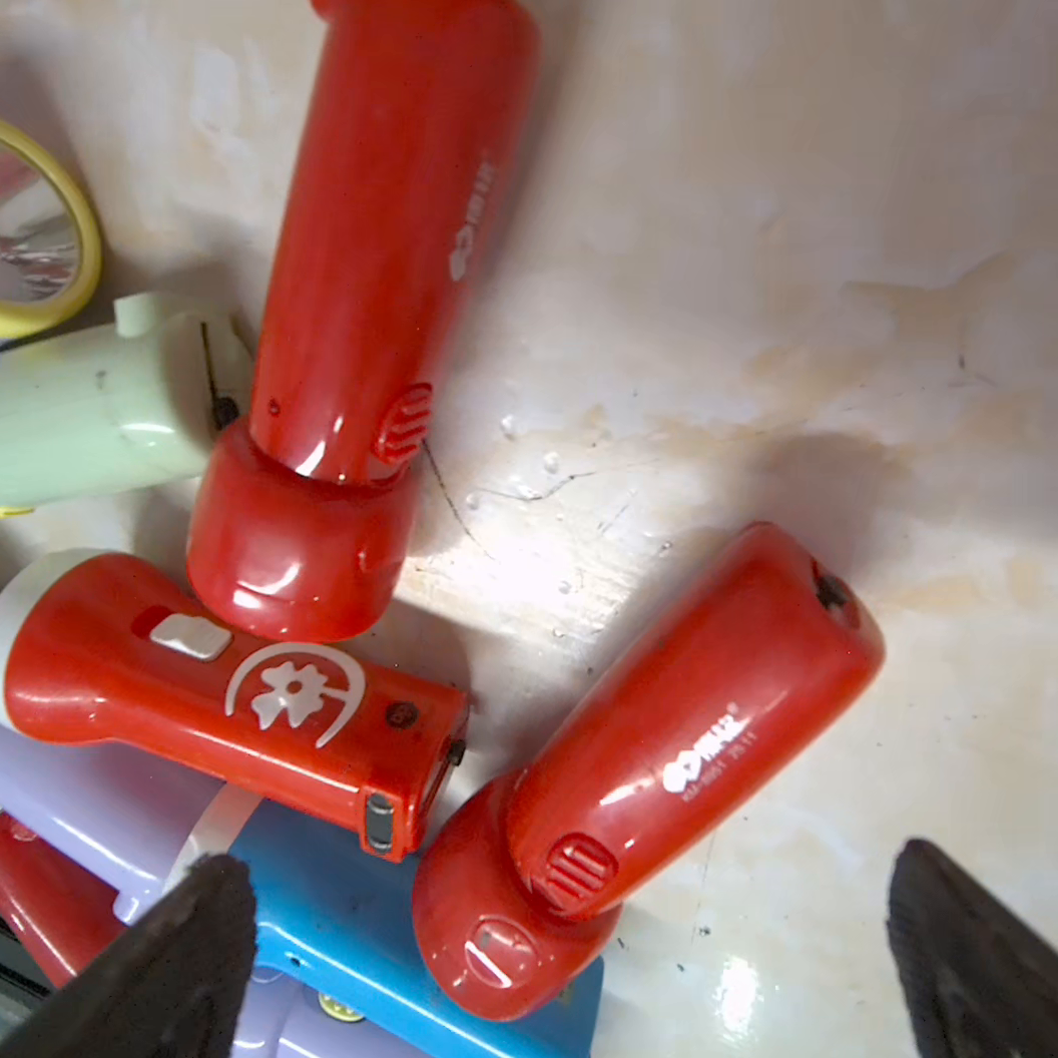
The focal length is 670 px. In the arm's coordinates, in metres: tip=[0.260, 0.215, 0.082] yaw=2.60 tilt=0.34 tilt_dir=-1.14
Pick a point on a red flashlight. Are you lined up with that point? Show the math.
Red flashlight: pixel (758, 656)
Where the gripper would land: (631, 728)
Offset right in the image ≈ 0.023 m
Offset up in the image ≈ 0.018 m
Image right, in the arm's axes = (cos(yaw), sin(yaw)) = (cos(2.60), sin(2.60)) = (-0.857, 0.516)
Image up, in the arm's axes = (-sin(yaw), cos(yaw)) = (-0.516, -0.857)
Move = offset right × image right + offset up × image up = 0.023 × (-0.857, 0.516) + 0.018 × (-0.516, -0.857) = (-0.029, -0.004) m
Goal = tip + move = (0.260, 0.215) + (-0.029, -0.004) = (0.231, 0.211) m
Distance to move = √((-0.029)² + (-0.004)²) = 0.029 m
Lined up (within 0.02 m)? 0.029 ≥ 0.02, so no
